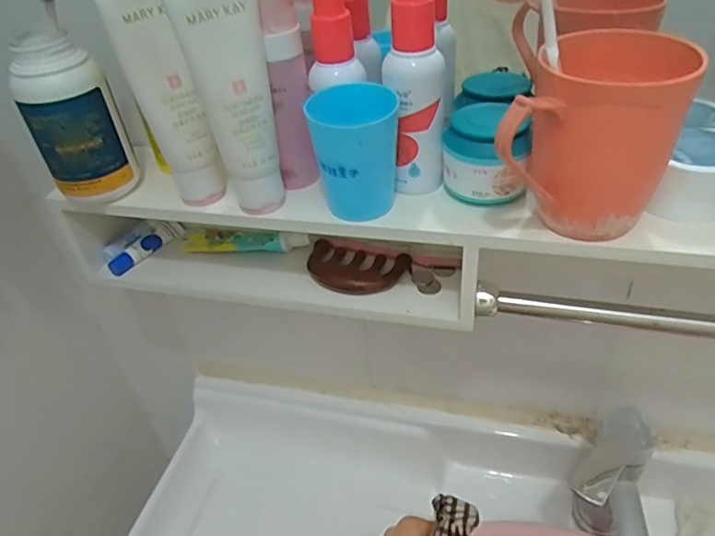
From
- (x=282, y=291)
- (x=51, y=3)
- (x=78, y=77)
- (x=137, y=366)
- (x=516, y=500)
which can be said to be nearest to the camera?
(x=51, y=3)

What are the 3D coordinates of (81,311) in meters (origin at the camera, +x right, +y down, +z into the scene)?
(-0.362, 0.057, 0.717)

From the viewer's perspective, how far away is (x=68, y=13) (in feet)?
1.267

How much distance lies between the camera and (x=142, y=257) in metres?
0.532

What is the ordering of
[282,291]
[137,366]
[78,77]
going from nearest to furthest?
1. [78,77]
2. [282,291]
3. [137,366]

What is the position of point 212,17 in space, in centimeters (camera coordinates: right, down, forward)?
(-9.0, -15.6, 34.0)

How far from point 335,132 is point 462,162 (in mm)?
100

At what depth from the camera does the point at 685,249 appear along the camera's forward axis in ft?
1.145

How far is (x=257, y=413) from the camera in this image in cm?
71.6

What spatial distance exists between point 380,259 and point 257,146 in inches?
6.26

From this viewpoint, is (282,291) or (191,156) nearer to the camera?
(191,156)

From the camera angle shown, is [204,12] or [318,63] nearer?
[204,12]

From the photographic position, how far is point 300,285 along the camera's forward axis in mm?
488

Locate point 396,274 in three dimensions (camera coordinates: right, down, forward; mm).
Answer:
(34, 6, 477)

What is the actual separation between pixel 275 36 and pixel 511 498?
0.554 m

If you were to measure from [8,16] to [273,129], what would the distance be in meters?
0.324

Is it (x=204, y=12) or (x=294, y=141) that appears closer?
(x=204, y=12)

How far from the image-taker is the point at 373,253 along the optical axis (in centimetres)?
49.7

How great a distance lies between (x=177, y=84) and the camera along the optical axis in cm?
39.2

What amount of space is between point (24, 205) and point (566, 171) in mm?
546

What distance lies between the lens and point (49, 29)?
0.392 m

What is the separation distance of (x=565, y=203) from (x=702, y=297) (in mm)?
251

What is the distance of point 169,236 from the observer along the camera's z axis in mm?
549
